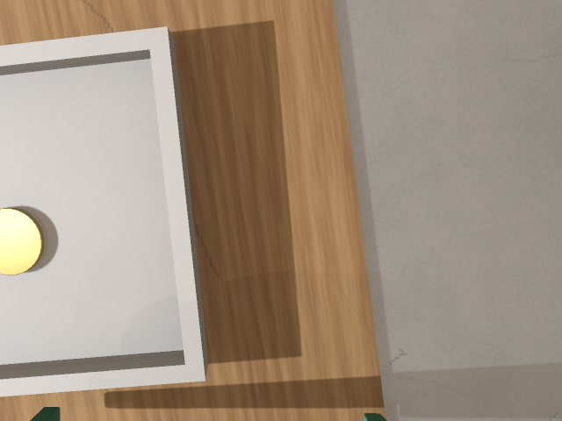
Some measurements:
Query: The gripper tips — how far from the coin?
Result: 7.3 centimetres
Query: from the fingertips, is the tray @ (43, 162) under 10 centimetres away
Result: yes
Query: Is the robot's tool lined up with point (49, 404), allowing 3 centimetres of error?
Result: no
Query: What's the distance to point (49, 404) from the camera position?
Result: 13.4 centimetres
